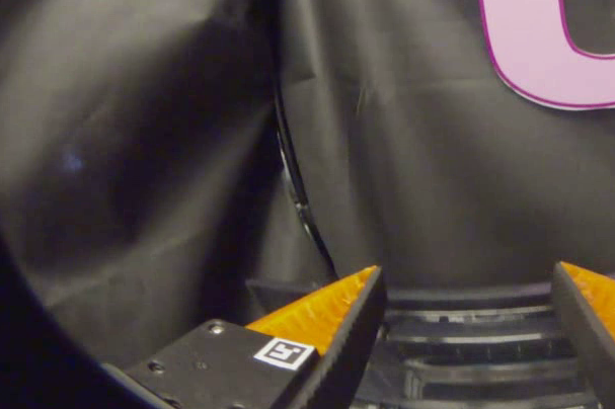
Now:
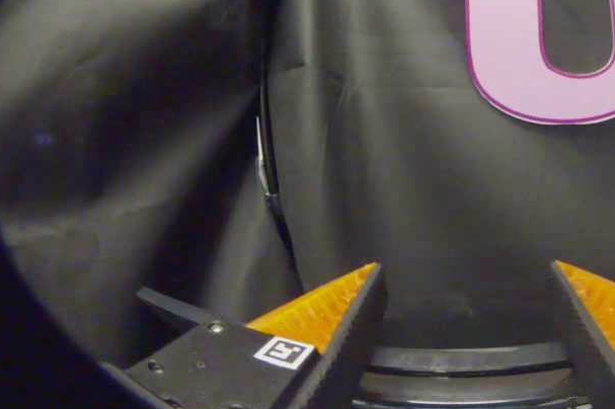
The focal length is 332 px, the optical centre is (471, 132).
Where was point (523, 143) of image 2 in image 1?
[555, 132]
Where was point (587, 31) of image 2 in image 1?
[611, 8]
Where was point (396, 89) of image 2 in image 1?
[423, 81]
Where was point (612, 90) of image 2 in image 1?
out of view
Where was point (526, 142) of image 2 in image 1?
[558, 130]
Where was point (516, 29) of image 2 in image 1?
[534, 12]
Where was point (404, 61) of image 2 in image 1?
[427, 52]
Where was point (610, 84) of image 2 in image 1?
out of view
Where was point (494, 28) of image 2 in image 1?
[512, 12]
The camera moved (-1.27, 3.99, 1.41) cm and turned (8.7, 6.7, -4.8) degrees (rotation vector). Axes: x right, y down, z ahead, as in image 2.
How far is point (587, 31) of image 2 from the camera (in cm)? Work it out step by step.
In image 1: (611, 8)
Lens distortion: too large to triangulate
Estimated depth ≈ 37.5 cm
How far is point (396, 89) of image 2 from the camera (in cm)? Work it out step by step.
In image 1: (423, 81)
Lens distortion: too large to triangulate
Estimated depth ≈ 38.3 cm
